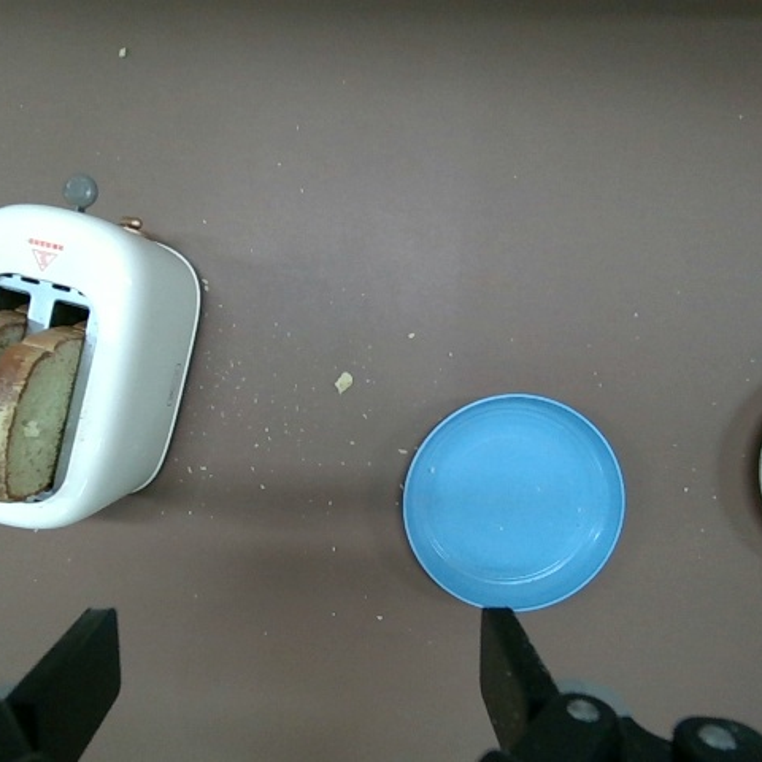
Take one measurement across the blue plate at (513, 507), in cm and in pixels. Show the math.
Physical size ≈ 19.5 cm
Opposite edges: (405, 492), (622, 511)
Size in pixels = √((622 − 405)² + (511 − 492)²) = 218 px
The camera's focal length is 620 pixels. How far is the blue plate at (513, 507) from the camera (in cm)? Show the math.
Depth = focal length × physical size / size in pixels = 620 × 19.5 / 218 = 55.5 cm
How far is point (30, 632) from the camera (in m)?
0.591
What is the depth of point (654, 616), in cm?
57.4
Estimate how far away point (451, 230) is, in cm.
55.8
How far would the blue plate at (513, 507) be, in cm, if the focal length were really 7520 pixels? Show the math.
Depth = focal length × physical size / size in pixels = 7520 × 19.5 / 218 = 672.7 cm
